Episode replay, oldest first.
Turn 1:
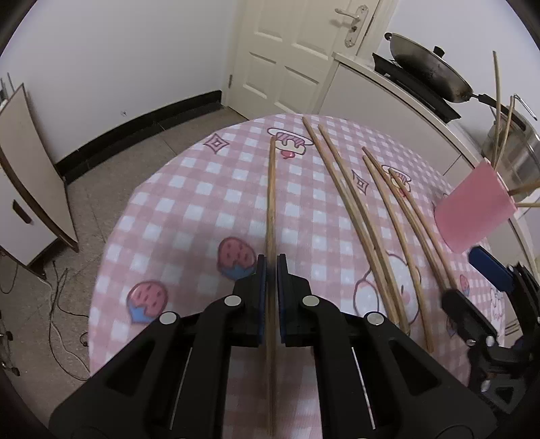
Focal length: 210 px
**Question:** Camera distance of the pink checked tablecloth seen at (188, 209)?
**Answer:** Estimated at 0.144 meters.

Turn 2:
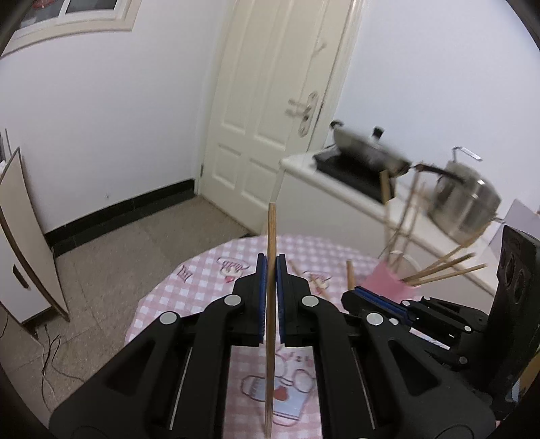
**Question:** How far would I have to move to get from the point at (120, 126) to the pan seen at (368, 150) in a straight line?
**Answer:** Around 1.334 meters.

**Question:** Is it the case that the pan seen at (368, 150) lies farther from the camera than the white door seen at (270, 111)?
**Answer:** No

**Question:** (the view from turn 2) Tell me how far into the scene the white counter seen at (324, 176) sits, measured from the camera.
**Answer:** It's about 0.620 meters away.

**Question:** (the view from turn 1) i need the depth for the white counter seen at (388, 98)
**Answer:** Approximately 0.387 meters.

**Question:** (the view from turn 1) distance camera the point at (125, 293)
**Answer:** That's 0.098 meters.

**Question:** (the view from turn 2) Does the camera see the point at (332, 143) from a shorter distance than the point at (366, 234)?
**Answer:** No

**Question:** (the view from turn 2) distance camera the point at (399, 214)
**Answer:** 0.536 meters from the camera.

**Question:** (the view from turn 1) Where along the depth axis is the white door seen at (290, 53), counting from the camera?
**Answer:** Close to 0.939 meters.

